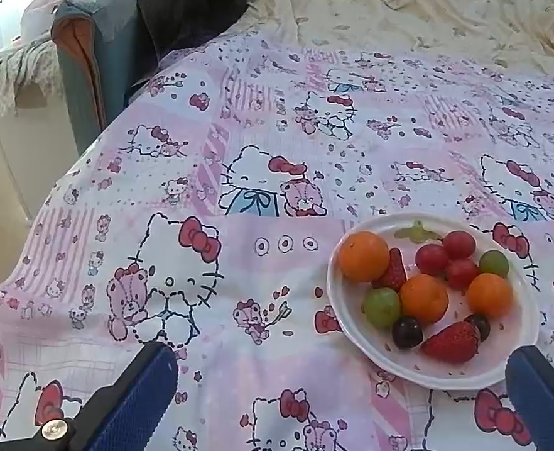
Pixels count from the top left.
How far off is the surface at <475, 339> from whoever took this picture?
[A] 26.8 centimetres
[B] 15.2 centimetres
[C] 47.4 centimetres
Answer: A
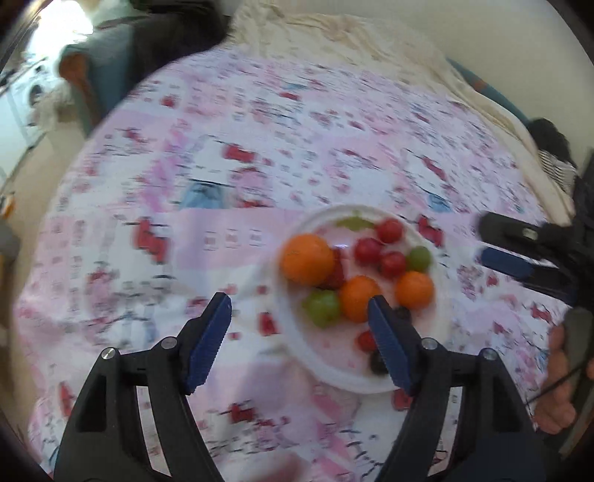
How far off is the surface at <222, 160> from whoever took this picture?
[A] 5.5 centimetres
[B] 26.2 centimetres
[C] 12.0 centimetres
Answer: B
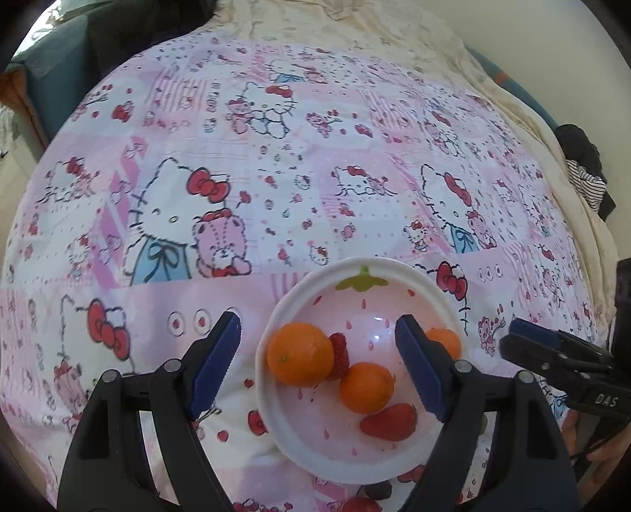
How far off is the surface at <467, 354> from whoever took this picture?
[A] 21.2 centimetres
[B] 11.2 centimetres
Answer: A
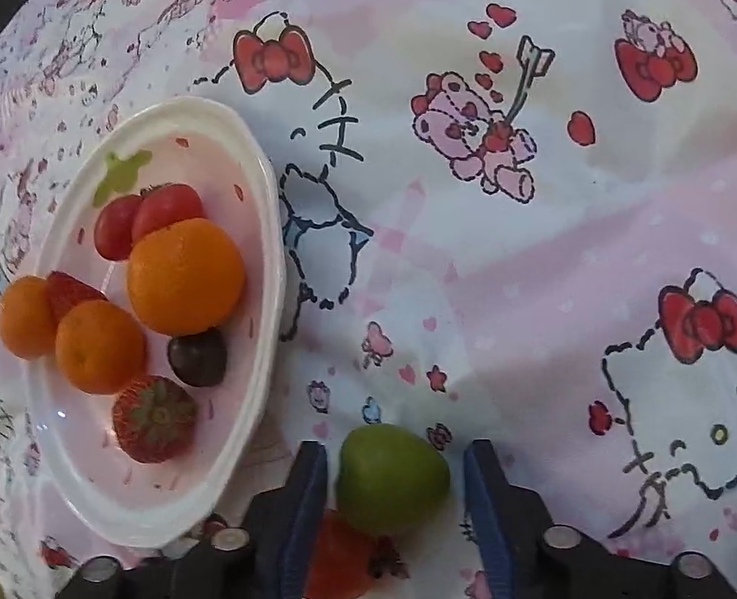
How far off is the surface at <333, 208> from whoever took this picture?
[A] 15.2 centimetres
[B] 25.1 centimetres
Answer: A
